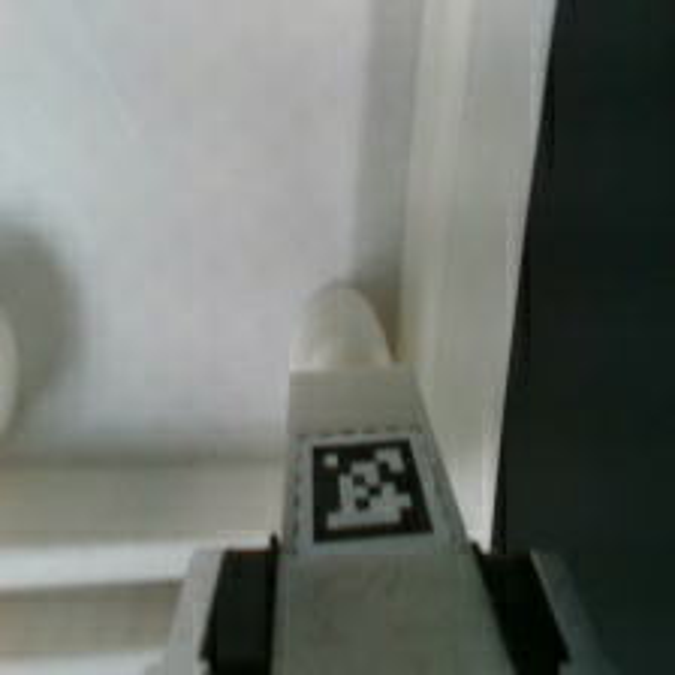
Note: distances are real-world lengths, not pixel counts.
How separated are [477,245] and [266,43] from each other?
2.66 inches

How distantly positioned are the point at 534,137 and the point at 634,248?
0.067m

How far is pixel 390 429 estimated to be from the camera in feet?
0.297

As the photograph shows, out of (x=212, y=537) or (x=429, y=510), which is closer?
(x=429, y=510)

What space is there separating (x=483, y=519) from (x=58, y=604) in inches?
5.02

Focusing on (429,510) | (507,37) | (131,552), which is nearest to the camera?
(429,510)

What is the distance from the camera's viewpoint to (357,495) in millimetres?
80

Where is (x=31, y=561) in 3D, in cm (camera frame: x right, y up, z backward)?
(-9.3, -3.9, -14.3)

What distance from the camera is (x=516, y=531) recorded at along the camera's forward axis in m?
0.181

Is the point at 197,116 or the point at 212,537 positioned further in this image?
the point at 212,537

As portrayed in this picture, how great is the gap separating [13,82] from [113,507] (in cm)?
7.7

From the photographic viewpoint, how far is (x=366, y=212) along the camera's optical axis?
14.9 centimetres

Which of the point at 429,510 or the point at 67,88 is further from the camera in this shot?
the point at 67,88

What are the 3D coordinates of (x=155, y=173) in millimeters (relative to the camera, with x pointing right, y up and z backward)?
(-55, 26, -139)

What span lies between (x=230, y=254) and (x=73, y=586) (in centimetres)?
7.3

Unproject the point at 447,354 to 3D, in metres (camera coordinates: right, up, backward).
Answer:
(0.030, -0.003, -0.134)

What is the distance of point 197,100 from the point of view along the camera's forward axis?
5.40 inches

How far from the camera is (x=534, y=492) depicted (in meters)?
0.179

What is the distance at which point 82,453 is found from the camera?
152mm

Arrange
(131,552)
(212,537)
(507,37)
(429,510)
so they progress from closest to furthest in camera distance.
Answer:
(429,510), (507,37), (131,552), (212,537)

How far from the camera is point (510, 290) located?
13.2 cm

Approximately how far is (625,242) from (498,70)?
7.5 centimetres

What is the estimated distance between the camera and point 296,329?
6.03 inches
